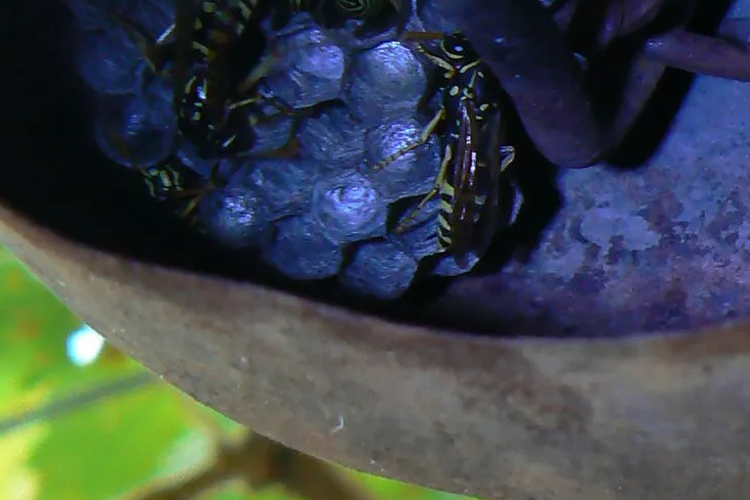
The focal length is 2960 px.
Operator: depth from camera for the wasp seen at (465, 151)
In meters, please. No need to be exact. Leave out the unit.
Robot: 0.20
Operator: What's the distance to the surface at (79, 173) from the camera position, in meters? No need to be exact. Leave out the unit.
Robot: 0.21
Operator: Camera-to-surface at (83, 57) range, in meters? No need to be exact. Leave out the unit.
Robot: 0.21
